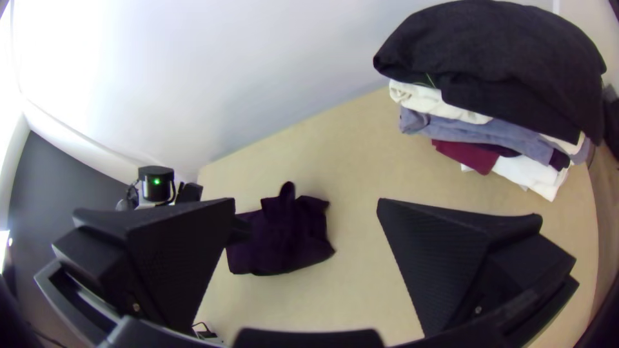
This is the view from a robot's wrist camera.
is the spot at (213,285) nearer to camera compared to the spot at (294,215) No.
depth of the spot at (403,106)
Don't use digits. Twenty-nine centimetres.
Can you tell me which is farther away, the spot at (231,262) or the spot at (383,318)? The spot at (231,262).
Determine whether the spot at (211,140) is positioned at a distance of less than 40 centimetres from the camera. No.
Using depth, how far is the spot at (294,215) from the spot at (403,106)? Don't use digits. Thirty centimetres.
